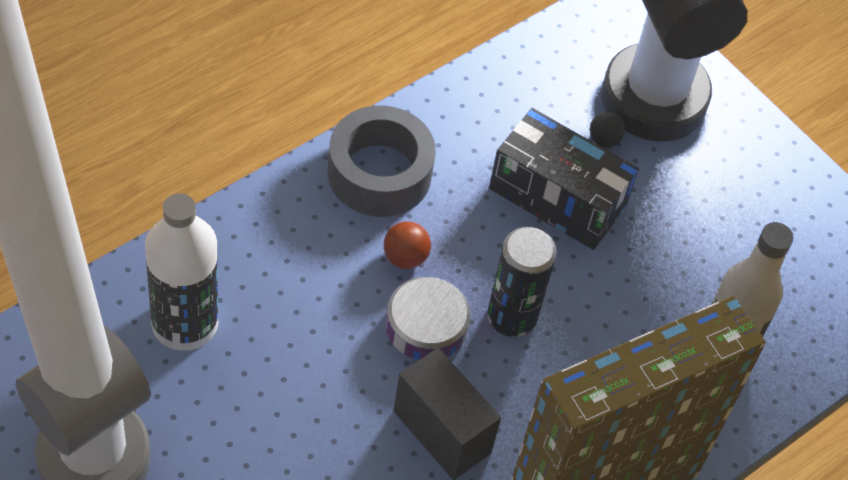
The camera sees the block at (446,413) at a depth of 1.6 m.
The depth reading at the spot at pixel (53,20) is 2.8 m.
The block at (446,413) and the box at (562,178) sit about 0.3 m from each other.
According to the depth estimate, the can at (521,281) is 1.7 m from the camera.
